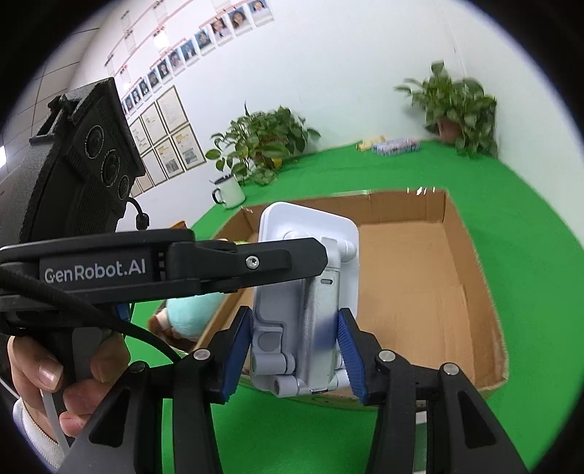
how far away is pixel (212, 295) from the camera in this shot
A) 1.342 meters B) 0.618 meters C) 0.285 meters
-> C)
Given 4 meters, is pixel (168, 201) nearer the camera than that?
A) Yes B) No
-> A)
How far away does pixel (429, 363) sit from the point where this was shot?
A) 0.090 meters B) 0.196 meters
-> B)
